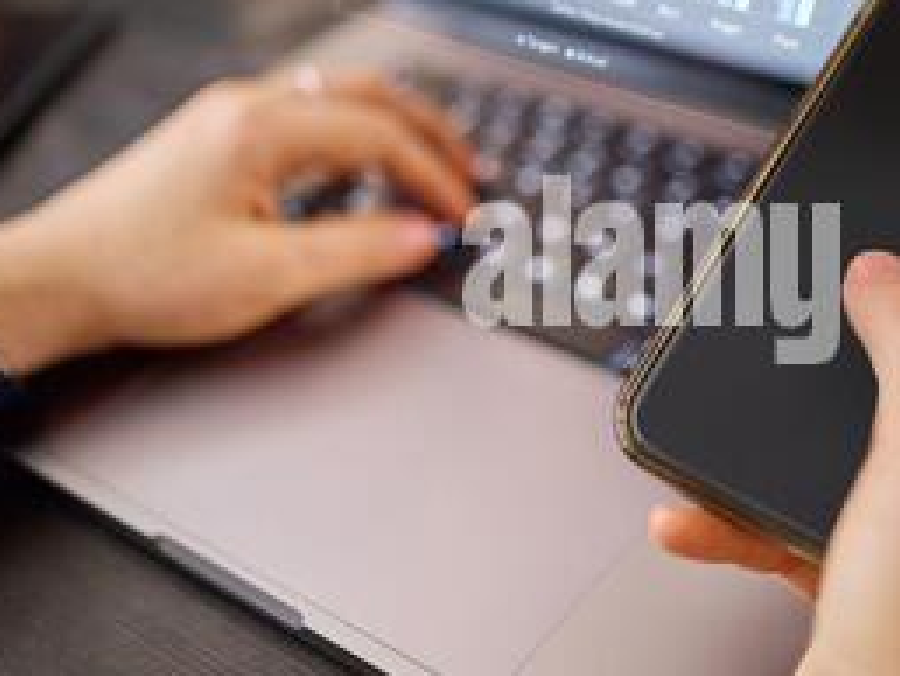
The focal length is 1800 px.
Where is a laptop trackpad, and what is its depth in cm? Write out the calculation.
Position in the image: (386, 478)
Opposite edges: (64, 422), (639, 527)
Apparent size = sqrt((639 - 64)^2 + (527 - 422)^2) = 585 px
Actual size: about 15.0 cm
Distance = focal length * actual size / apparent size = 1800 * 15.0 / 585 = 46.2 cm
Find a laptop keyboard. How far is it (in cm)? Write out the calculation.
Position in the image: (593, 180)
Opposite edges: (309, 194), (723, 208)
Apparent size = sqrt((723 - 309)^2 + (208 - 194)^2) = 414 px
Actual size: about 12.2 cm
Distance = focal length * actual size / apparent size = 1800 * 12.2 / 414 = 53.0 cm
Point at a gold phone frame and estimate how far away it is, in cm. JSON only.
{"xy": [789, 145], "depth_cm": 42.5}
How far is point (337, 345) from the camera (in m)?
0.501
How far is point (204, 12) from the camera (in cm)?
62.8
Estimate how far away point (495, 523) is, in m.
0.450
